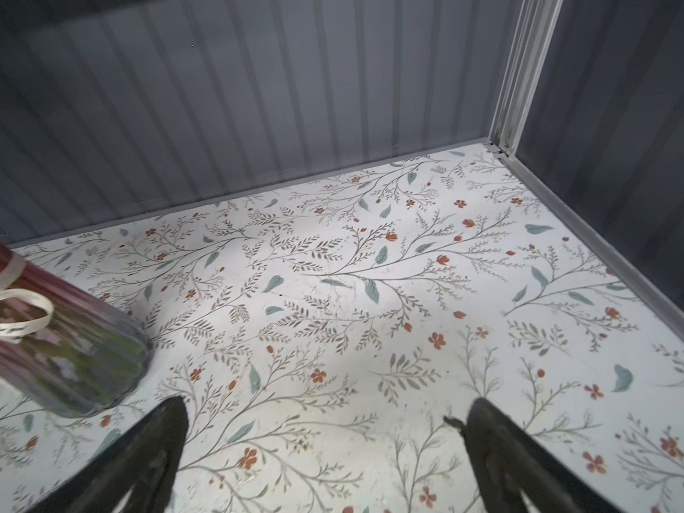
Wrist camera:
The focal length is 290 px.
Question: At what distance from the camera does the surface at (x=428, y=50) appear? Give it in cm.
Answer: around 45 cm

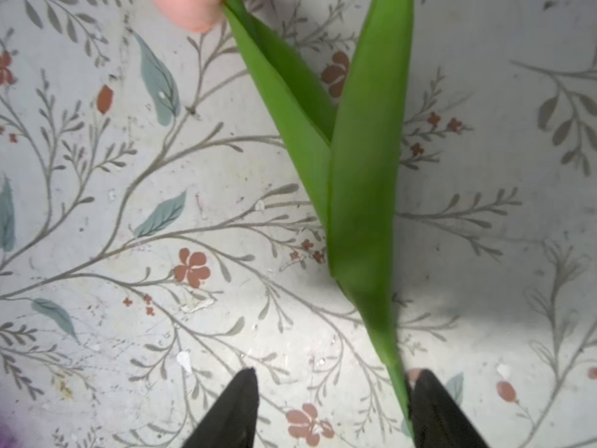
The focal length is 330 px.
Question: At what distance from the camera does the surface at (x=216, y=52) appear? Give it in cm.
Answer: around 11 cm

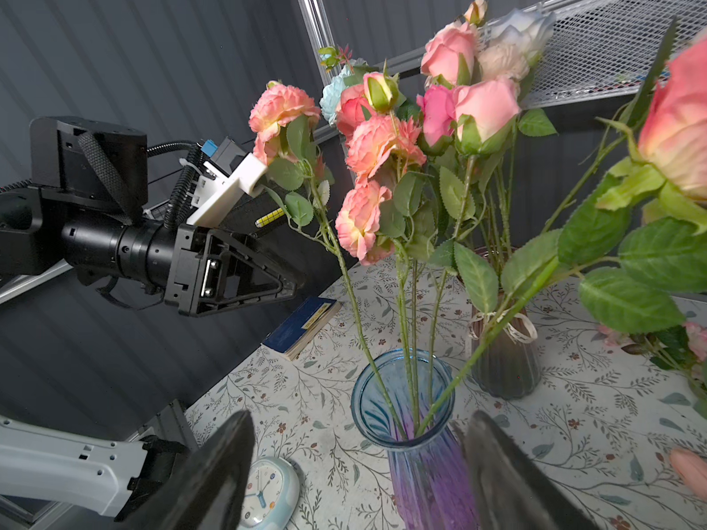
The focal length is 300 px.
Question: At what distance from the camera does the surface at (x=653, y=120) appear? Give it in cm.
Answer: around 13 cm

